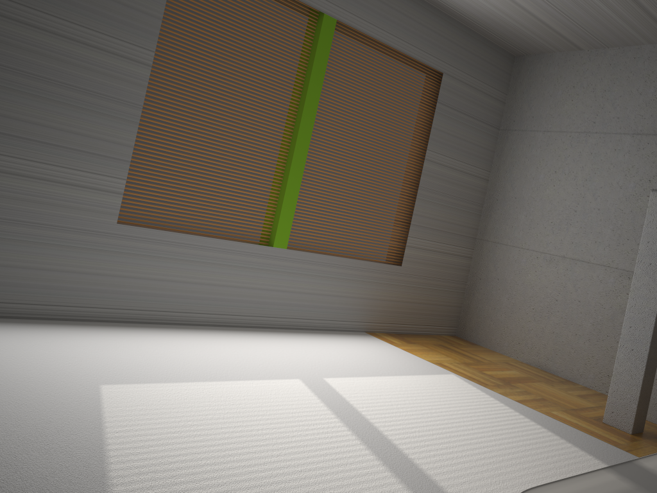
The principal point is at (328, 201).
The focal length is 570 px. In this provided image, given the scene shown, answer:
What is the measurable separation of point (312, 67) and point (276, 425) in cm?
286

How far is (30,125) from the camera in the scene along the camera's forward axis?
3371 millimetres

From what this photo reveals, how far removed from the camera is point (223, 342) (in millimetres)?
3936

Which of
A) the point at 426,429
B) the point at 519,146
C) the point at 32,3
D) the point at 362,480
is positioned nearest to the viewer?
the point at 362,480

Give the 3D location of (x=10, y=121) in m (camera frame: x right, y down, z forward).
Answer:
(-1.85, -0.47, 3.30)

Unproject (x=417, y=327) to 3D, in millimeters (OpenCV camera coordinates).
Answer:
(907, 1284, 5786)

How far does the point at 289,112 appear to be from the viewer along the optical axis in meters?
4.59

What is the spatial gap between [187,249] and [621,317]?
3.72 meters

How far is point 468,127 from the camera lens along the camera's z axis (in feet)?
19.3

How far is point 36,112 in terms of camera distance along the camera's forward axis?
338 centimetres

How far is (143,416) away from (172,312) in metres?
1.64

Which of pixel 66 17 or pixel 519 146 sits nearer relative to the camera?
pixel 66 17

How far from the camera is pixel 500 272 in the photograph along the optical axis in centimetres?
592

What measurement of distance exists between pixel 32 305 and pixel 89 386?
1096 millimetres

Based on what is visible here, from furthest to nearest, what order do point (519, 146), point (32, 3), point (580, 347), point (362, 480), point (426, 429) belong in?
point (519, 146), point (580, 347), point (32, 3), point (426, 429), point (362, 480)

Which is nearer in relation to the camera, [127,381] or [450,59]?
[127,381]

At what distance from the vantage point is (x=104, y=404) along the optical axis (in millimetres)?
2525

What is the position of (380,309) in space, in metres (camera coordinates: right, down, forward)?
(0.50, 1.04, 5.42)

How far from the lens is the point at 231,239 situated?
4.40 m

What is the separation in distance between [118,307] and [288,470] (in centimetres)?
204

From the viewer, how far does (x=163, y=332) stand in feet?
12.7

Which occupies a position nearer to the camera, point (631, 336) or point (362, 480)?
point (362, 480)

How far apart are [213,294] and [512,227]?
3.25 m
